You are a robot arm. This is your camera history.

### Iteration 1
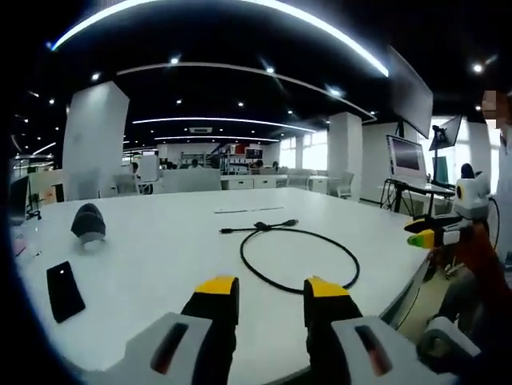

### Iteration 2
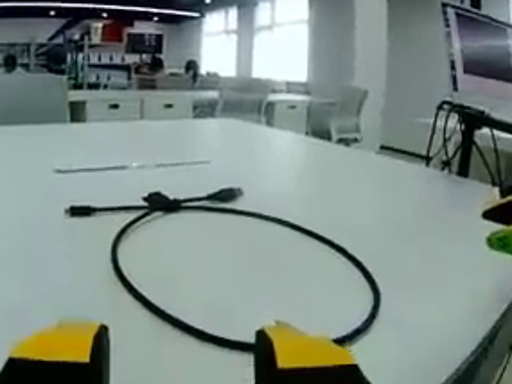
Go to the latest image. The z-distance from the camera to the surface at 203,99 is 305 cm.
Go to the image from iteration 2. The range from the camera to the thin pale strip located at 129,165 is 65 cm.
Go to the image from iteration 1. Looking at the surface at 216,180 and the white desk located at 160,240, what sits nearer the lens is the white desk located at 160,240.
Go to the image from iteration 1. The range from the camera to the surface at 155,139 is 524 cm.
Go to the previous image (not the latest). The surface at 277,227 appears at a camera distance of 49 cm.
